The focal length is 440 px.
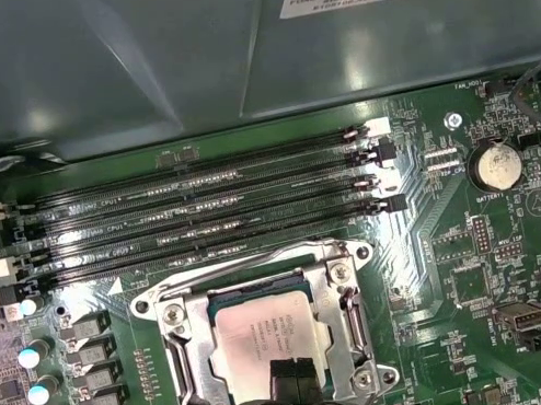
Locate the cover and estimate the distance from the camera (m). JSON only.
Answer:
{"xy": [169, 317], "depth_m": 0.173}

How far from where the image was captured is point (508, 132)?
193 millimetres

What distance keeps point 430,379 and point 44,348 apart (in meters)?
0.163

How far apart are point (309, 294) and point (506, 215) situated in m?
0.096

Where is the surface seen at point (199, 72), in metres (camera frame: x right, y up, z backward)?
(-0.017, 0.031, -0.103)

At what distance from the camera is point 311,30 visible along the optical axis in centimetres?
8.9

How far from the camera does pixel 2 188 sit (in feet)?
0.557

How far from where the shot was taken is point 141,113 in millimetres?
132

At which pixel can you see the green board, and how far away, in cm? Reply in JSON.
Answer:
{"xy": [468, 301], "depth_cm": 19.2}

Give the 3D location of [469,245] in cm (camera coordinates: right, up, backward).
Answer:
(8.8, -1.9, -19.1)

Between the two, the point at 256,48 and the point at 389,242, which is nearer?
the point at 256,48

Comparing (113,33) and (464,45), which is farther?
(464,45)

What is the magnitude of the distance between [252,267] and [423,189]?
0.081 m

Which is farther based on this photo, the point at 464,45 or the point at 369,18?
the point at 464,45

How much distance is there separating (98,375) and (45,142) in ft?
0.300

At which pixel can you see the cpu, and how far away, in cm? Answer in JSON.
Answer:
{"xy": [271, 334], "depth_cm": 17.4}

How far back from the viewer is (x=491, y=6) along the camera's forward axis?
0.324ft

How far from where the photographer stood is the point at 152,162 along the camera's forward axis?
0.175 meters

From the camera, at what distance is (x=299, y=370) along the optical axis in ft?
0.477

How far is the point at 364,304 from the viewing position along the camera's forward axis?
0.611ft
